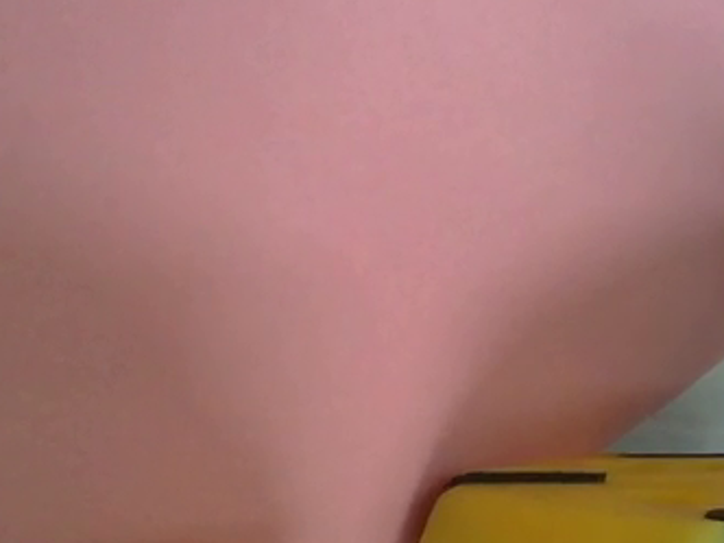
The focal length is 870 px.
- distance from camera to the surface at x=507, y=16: 4.8 inches.
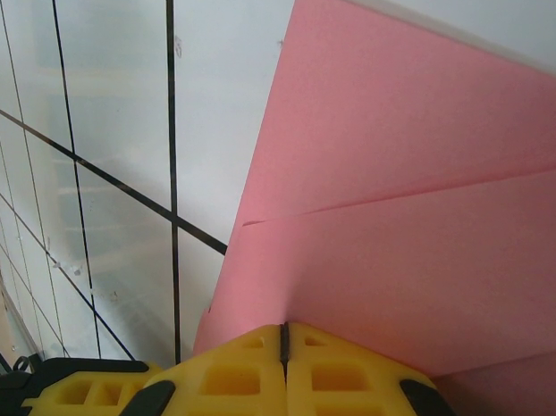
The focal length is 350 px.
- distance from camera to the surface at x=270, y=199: 3.5 inches.
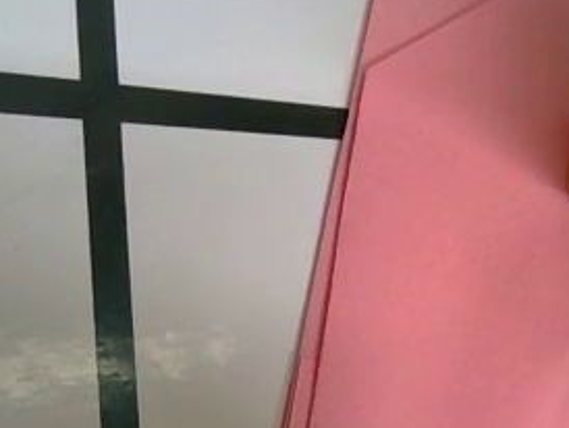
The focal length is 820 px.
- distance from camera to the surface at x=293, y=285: 3.8 inches.
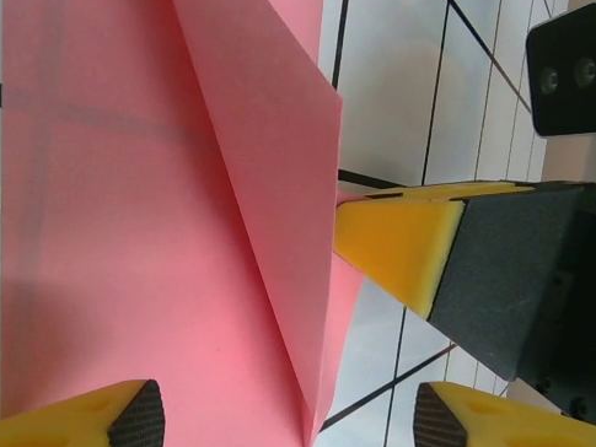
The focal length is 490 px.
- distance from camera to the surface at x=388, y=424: 10.2 inches.
